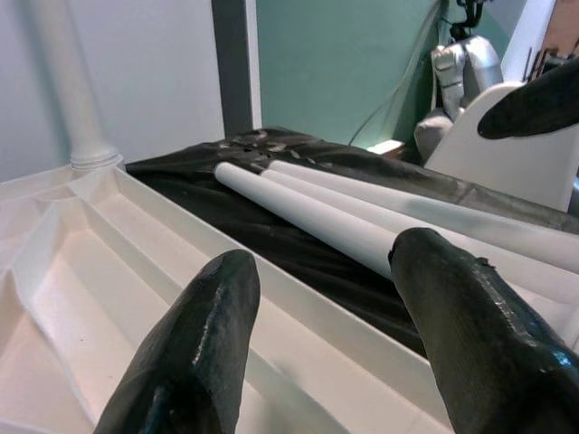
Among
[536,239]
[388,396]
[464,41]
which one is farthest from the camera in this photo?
[464,41]

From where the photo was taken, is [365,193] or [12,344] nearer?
[12,344]

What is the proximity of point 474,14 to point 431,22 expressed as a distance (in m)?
0.125

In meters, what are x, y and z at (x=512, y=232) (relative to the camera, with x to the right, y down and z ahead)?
(0.158, 0.008, 0.254)

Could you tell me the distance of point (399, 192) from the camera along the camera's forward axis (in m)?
0.311

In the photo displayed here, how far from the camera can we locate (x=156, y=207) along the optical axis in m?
0.337

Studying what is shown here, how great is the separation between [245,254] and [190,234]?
209 mm

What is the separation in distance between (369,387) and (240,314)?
124mm

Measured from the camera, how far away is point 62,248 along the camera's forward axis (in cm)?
31.3

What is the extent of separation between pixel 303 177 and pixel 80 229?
0.216m

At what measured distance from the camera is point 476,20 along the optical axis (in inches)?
41.94

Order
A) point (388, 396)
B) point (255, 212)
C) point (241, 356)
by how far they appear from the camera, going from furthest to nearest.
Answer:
point (255, 212)
point (388, 396)
point (241, 356)

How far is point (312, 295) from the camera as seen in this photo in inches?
8.11

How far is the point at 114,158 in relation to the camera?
40.2cm

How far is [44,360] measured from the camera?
0.693 ft

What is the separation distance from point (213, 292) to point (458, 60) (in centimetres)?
122.0

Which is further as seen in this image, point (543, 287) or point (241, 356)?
point (543, 287)

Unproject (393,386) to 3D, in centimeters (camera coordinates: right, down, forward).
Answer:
(5.0, 8.0, 17.4)

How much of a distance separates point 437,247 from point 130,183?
359mm

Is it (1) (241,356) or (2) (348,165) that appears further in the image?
(2) (348,165)

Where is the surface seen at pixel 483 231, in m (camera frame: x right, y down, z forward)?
(0.142, 0.007, 0.263)

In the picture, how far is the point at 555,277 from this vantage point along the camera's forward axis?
0.690ft

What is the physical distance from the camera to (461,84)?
109.2cm
